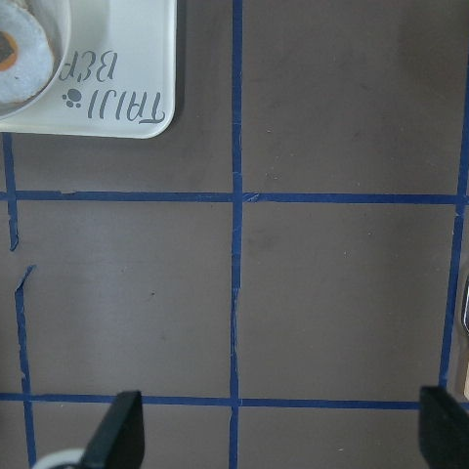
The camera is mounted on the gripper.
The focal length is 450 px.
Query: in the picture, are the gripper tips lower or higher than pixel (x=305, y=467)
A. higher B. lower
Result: A.
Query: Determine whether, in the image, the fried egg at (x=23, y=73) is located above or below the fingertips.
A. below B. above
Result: B.
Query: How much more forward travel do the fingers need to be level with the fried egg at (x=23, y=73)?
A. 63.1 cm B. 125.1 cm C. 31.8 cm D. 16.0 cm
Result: C.
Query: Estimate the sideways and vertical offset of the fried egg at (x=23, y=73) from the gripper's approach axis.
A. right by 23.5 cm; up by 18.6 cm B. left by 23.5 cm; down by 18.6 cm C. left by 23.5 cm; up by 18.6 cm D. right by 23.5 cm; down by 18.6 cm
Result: C.
